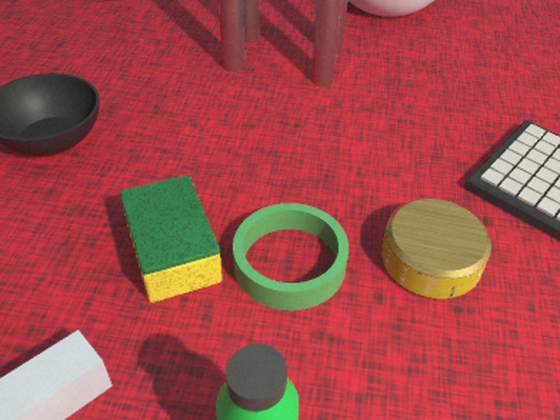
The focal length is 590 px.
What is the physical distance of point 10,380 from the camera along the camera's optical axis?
0.376 metres

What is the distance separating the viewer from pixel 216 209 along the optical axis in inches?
20.70

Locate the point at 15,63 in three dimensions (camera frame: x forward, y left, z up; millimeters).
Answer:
(678, 295, 165)

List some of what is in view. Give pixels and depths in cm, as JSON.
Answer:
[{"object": "sponge", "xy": [172, 237], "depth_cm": 44.8}, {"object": "can", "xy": [435, 247], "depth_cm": 45.2}]

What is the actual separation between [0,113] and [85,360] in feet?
0.996

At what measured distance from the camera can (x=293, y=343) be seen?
17.03 inches

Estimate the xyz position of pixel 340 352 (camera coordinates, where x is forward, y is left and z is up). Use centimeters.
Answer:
(42.8, -4.5, -10.4)

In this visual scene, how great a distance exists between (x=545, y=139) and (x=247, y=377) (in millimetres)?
434

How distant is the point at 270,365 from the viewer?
0.959 ft

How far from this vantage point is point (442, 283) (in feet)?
1.447

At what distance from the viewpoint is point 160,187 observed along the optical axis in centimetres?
48.5

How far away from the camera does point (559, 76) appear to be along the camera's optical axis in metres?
0.689

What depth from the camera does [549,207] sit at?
509 mm
